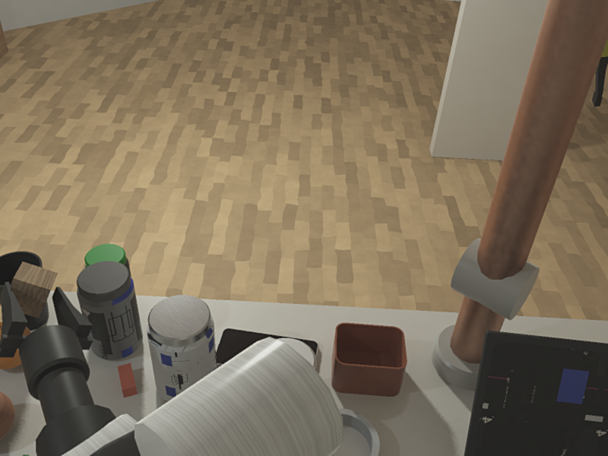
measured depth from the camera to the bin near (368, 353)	84.3 cm
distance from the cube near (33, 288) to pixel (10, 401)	15.3 cm
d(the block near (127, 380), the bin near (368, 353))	33.9 cm
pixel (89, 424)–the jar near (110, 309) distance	26.3 cm
